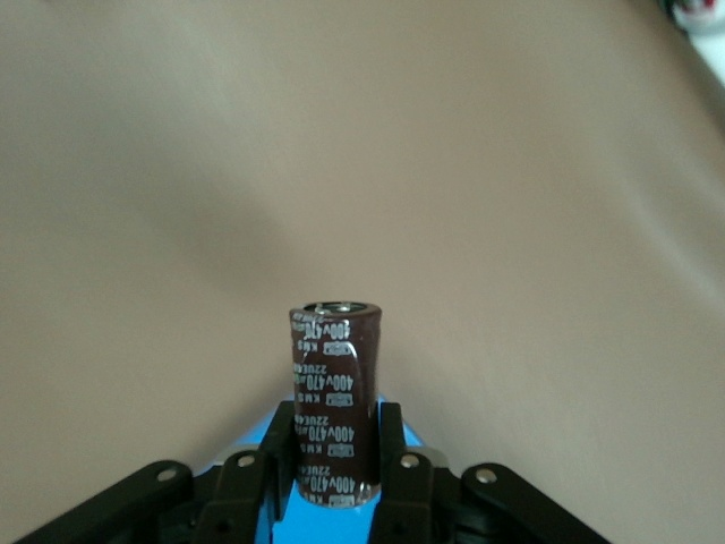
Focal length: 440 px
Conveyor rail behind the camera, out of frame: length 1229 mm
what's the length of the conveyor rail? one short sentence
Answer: The conveyor rail is 1229 mm long.
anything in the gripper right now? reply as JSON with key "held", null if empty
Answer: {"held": "brown cylindrical capacitor"}
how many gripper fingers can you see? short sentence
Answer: Two gripper fingers are visible.
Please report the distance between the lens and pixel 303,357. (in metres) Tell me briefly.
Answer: Pixel 303,357 sits about 0.130 metres away.
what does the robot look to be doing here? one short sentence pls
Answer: It seems to be gripping a brown cylindrical capacitor, either to pick it up or place it.
